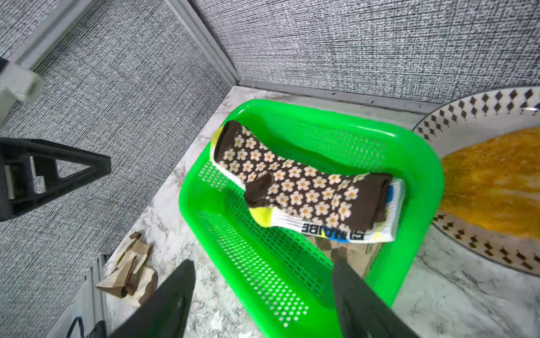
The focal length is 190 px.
my fingertips and the basket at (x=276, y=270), less than 10 centimeters apart?
Answer: No.
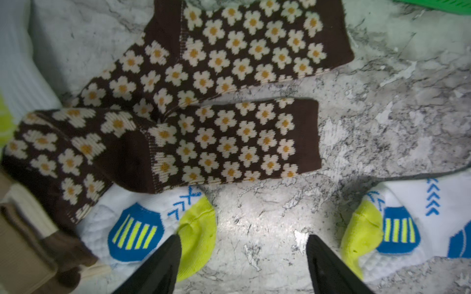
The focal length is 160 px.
my fingertips and the white sock at (x=435, y=200), less than 30 centimeters apart?
Answer: Yes.
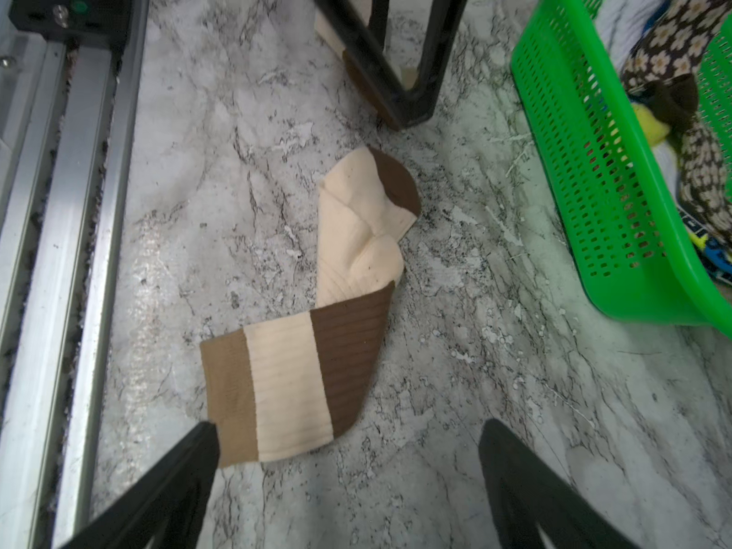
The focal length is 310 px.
my fingertips and the basket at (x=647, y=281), less than 60 centimeters apart?
Answer: Yes.
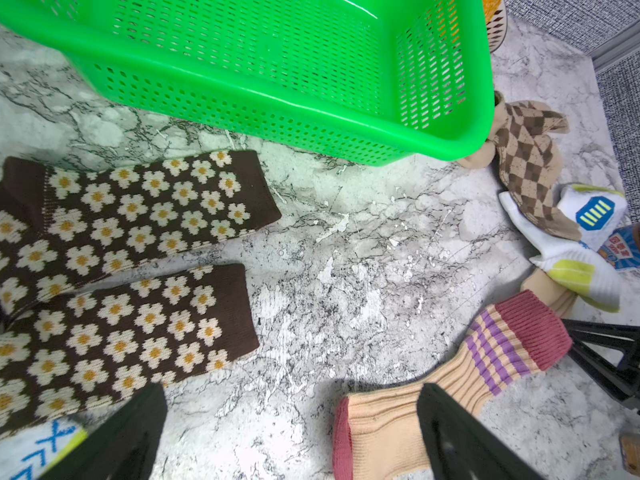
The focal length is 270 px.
my fingertips and the white sock at (x=575, y=267), less than 67 centimeters apart?
Answer: Yes.
